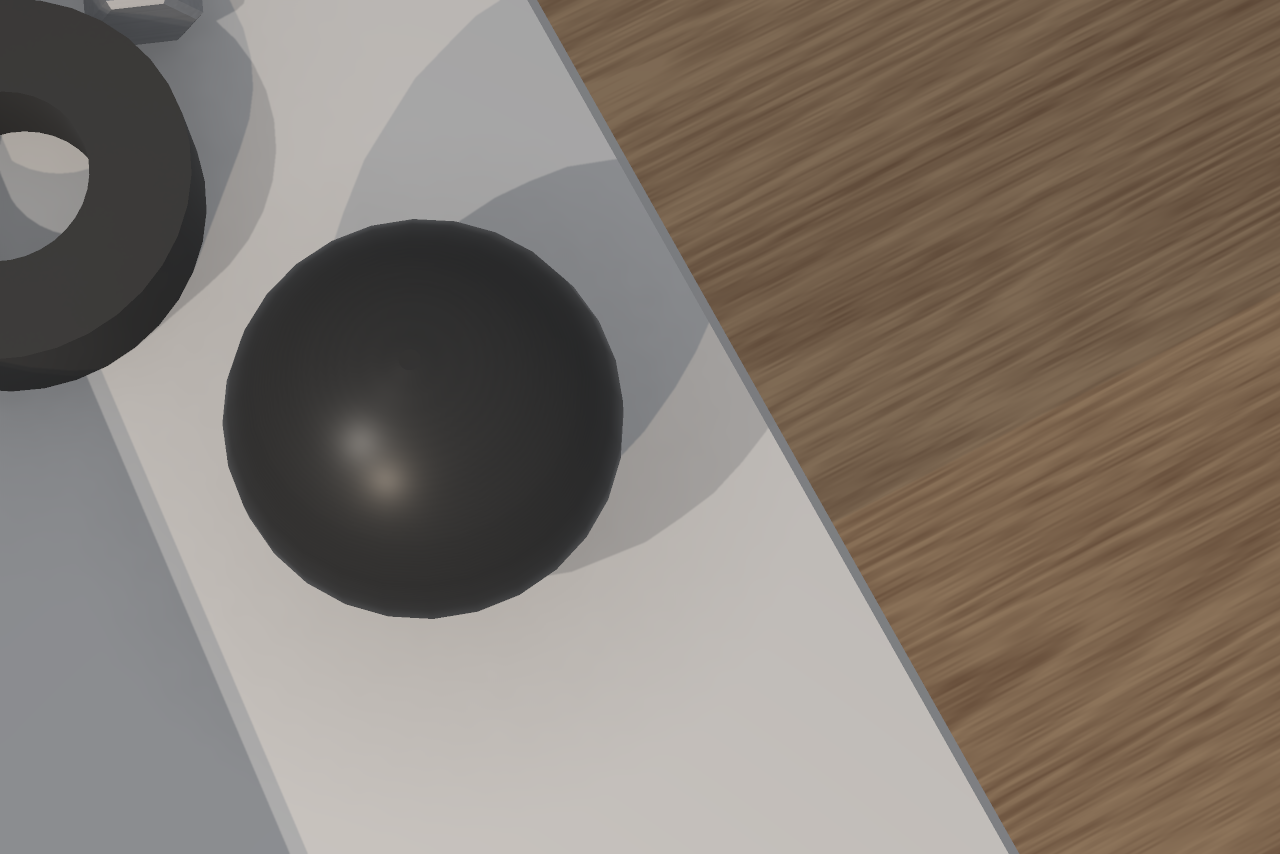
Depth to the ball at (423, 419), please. Depth: 18.1 inches.
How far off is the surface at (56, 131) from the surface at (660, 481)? About 5.1 inches, straight-line.
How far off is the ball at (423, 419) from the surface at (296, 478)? Estimated: 0.9 inches.
